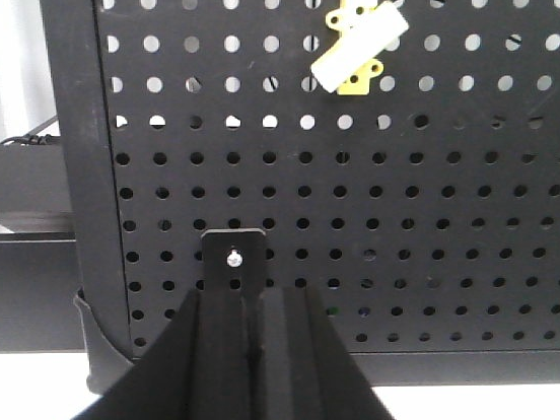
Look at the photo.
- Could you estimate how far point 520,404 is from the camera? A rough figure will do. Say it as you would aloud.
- Eleven inches
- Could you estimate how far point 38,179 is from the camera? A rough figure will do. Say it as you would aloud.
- Eleven inches
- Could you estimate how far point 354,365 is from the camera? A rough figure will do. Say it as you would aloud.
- Three inches
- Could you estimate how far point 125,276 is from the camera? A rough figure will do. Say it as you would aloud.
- Nine inches
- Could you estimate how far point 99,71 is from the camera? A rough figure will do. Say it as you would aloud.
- Eight inches
